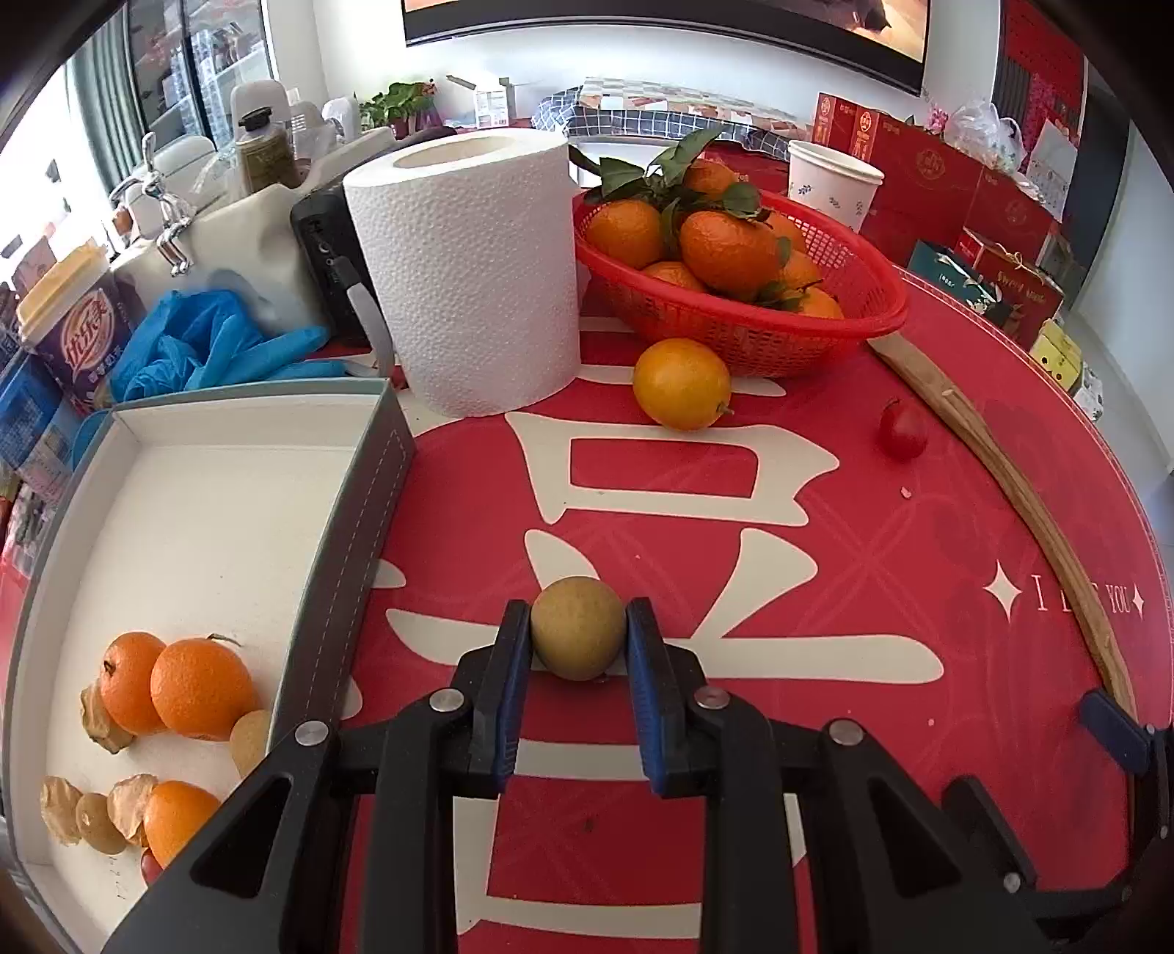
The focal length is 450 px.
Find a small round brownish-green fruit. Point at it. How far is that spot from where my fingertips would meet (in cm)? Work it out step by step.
Where the fingertips would meet: pixel (574, 618), depth ≈ 13.1 cm
Small round brownish-green fruit: pixel (578, 637), depth ≈ 10.3 cm
Ahead = object depth − fingertip depth = 10.3 − 13.1 = -2.8 cm
Right of the fingertips ≈ 0.1 cm
Down from the fingertips ≈ -0.3 cm
Distance = √(ahead² + right² + down²) = √((-2.8)² + 0.1² + (-0.3)²) = 2.8 cm
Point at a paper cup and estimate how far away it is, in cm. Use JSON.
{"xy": [833, 184], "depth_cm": 20.1}
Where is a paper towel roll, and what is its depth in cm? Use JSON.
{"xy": [470, 272], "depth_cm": 12.5}
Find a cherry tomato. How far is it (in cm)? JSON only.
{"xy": [903, 430], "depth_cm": 14.9}
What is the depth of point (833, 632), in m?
0.122
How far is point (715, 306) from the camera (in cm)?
13.1
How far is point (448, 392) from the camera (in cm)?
16.6
